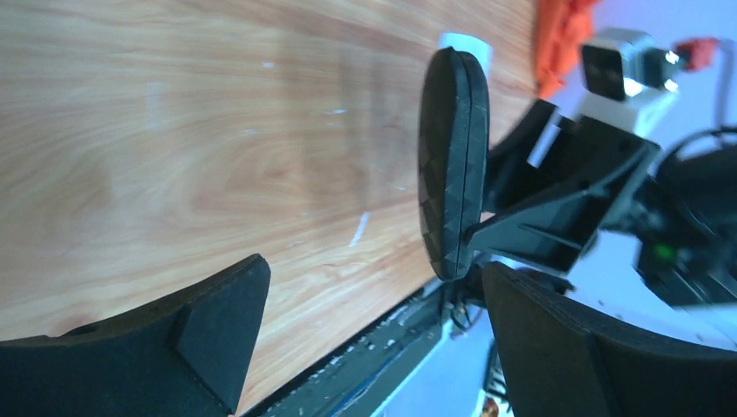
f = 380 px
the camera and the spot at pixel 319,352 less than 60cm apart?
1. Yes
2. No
1. Yes
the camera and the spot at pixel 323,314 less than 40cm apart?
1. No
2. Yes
2. Yes
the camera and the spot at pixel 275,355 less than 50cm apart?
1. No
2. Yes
2. Yes
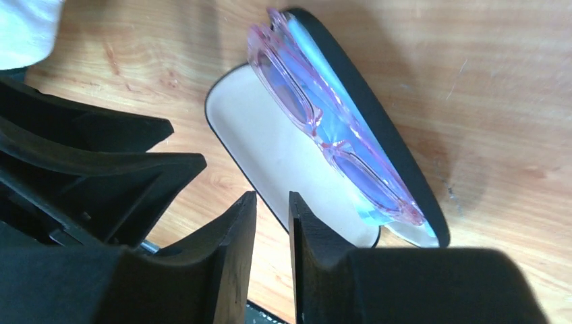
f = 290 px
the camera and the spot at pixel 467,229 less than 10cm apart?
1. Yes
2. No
2. No
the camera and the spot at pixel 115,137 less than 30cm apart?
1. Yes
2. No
1. Yes
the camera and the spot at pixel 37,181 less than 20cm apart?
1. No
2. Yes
2. Yes
